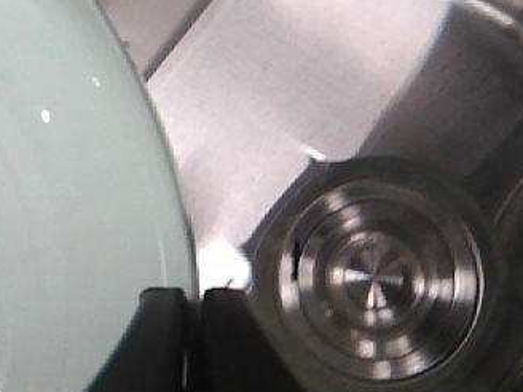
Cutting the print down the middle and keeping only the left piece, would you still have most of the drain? no
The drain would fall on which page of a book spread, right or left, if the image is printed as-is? right
